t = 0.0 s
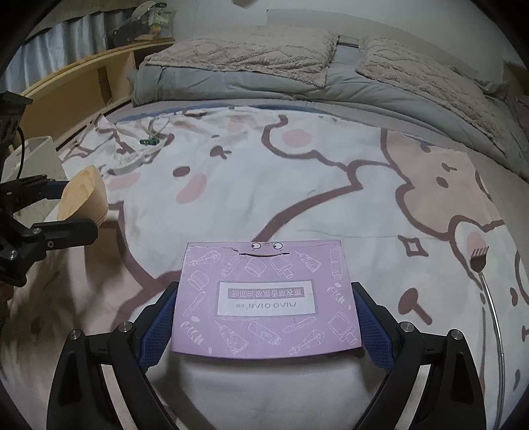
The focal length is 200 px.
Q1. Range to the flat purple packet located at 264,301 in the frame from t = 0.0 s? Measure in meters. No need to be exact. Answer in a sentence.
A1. Relative to the camera, the flat purple packet located at 264,301 in the frame from t = 0.0 s sits at a depth of 0.10 m.

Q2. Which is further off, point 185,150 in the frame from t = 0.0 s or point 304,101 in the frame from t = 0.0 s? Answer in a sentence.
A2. When point 185,150 in the frame from t = 0.0 s and point 304,101 in the frame from t = 0.0 s are compared by camera distance, the farther is point 304,101 in the frame from t = 0.0 s.

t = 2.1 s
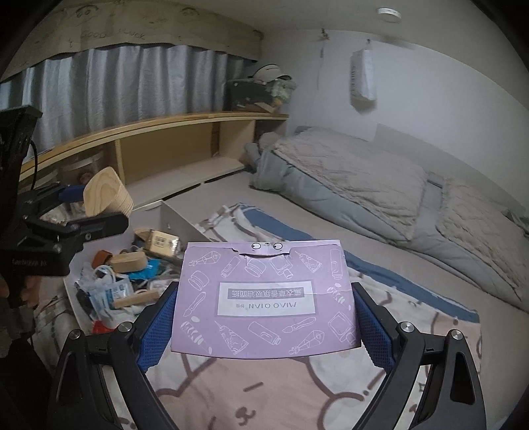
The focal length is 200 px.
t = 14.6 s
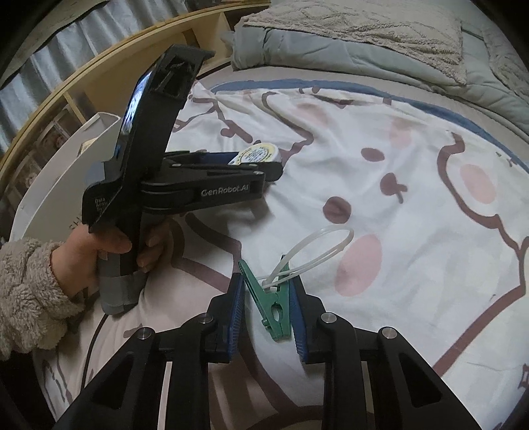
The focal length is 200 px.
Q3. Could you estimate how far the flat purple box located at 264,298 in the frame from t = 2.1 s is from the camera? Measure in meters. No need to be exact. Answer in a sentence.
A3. Looking through the camera, the flat purple box located at 264,298 in the frame from t = 2.1 s is about 0.10 m away.

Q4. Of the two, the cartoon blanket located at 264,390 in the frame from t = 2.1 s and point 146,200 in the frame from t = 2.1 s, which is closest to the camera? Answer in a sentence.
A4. Of the cartoon blanket located at 264,390 in the frame from t = 2.1 s and point 146,200 in the frame from t = 2.1 s, the shallower in depth is the cartoon blanket located at 264,390 in the frame from t = 2.1 s.

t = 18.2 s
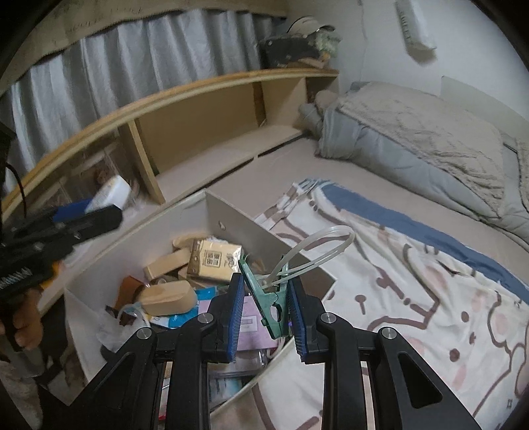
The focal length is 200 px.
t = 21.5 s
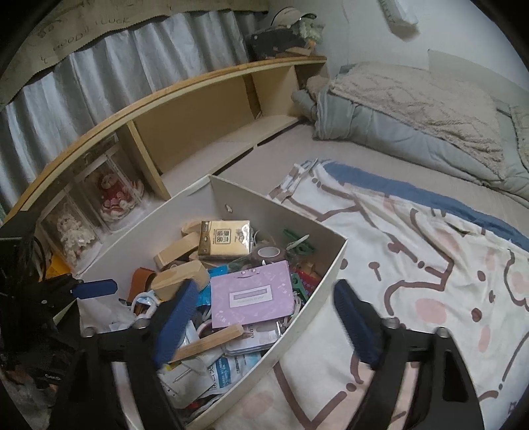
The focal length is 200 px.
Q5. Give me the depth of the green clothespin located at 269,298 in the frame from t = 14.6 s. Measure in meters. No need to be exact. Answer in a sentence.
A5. Looking through the camera, the green clothespin located at 269,298 in the frame from t = 14.6 s is about 0.11 m away.

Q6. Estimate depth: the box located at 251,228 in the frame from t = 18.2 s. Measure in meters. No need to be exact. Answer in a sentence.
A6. In camera coordinates, the box located at 251,228 in the frame from t = 18.2 s has a depth of 0.30 m.

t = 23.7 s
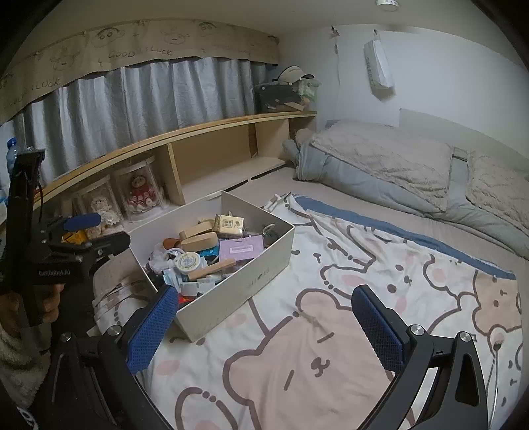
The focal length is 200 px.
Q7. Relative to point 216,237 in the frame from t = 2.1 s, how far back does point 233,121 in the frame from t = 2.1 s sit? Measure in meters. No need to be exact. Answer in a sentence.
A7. The distance from the camera to point 233,121 in the frame from t = 2.1 s exceeds that to point 216,237 in the frame from t = 2.1 s by 0.44 m.

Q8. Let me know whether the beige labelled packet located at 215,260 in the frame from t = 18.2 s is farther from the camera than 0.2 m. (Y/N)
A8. Y

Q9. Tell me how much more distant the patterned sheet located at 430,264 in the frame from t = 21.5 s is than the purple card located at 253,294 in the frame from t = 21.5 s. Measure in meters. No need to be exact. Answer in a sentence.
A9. Taking the purple card located at 253,294 in the frame from t = 21.5 s as the reference, the patterned sheet located at 430,264 in the frame from t = 21.5 s is farther away by 0.04 m.

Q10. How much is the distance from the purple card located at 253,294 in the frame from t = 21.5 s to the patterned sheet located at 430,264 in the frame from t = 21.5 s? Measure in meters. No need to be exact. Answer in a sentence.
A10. The Euclidean distance from the purple card located at 253,294 in the frame from t = 21.5 s to the patterned sheet located at 430,264 in the frame from t = 21.5 s measures 0.30 m.

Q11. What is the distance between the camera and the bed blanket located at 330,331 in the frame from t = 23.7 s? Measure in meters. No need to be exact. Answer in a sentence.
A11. Measured from the camera, the bed blanket located at 330,331 in the frame from t = 23.7 s is 0.33 m away.

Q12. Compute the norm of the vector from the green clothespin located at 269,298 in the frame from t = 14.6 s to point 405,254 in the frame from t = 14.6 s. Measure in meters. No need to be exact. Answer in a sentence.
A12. A string stretched from the green clothespin located at 269,298 in the frame from t = 14.6 s to point 405,254 in the frame from t = 14.6 s would measure 0.10 m.

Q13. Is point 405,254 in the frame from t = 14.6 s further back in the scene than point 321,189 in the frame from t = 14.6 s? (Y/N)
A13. N

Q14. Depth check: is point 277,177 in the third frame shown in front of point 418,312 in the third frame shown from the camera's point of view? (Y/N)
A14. N

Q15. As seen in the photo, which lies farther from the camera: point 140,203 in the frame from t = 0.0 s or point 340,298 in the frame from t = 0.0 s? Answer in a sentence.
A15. Checking point 140,203 in the frame from t = 0.0 s against point 340,298 in the frame from t = 0.0 s, the farther from the camera turns out to be point 140,203 in the frame from t = 0.0 s.

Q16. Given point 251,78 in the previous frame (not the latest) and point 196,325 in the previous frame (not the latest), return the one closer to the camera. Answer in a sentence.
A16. Of point 251,78 in the previous frame (not the latest) and point 196,325 in the previous frame (not the latest), the camera is closer to point 196,325 in the previous frame (not the latest).

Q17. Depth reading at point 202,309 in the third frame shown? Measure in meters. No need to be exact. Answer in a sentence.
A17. Along the camera's viewing axis, point 202,309 in the third frame shown is 0.13 m out.

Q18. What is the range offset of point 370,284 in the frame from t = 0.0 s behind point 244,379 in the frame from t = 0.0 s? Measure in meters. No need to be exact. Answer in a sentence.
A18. With point 244,379 in the frame from t = 0.0 s set to zero depth, point 370,284 in the frame from t = 0.0 s sits at 0.04 m.

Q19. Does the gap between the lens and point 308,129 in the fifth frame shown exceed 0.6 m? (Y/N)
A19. Y

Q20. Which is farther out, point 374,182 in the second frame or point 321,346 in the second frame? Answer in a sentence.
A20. Measured from the camera, the farther of point 374,182 in the second frame and point 321,346 in the second frame is point 374,182 in the second frame.

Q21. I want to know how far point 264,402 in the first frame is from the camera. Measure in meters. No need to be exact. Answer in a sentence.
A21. Relative to the camera, point 264,402 in the first frame sits at a depth of 0.08 m.

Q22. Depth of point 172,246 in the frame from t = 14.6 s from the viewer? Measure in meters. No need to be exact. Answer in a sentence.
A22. Point 172,246 in the frame from t = 14.6 s lies at roughly 0.18 m from the camera.

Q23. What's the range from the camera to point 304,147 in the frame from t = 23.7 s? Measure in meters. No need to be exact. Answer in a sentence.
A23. Point 304,147 in the frame from t = 23.7 s appears at a camera distance of 0.90 m.

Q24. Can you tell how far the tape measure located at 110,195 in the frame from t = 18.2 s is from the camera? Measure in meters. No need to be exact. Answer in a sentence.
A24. The distance from the camera to the tape measure located at 110,195 in the frame from t = 18.2 s is 0.11 m.

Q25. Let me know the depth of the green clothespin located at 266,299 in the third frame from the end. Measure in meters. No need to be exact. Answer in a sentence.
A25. The green clothespin located at 266,299 in the third frame from the end lies at roughly 0.11 m from the camera.

